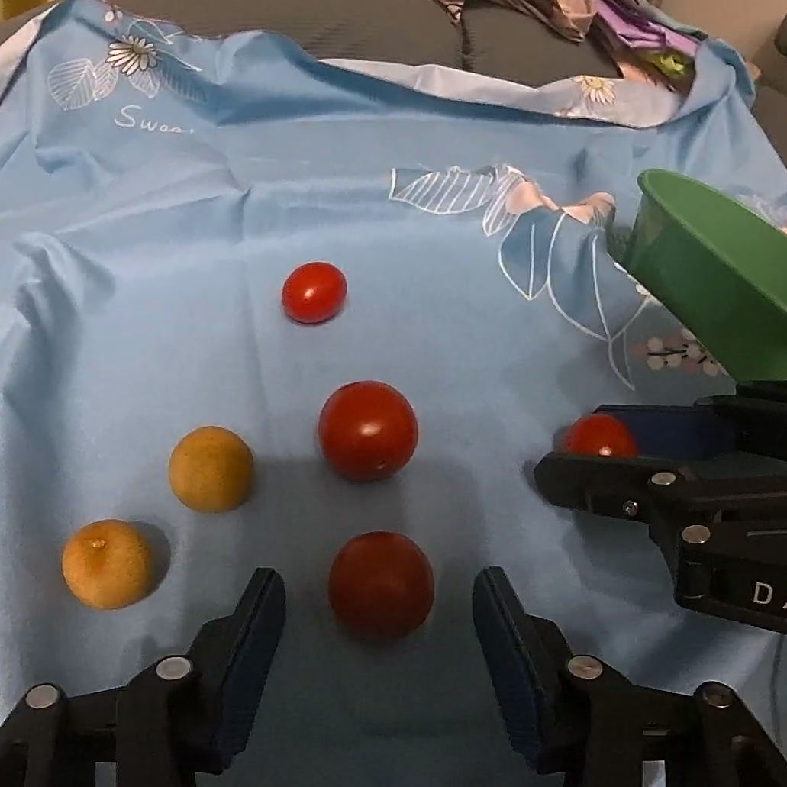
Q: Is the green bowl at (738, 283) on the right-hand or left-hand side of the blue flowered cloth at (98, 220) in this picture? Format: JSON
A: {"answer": "right"}
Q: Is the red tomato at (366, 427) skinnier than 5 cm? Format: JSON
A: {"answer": true}
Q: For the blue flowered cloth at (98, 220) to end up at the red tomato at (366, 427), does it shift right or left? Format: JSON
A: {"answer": "right"}
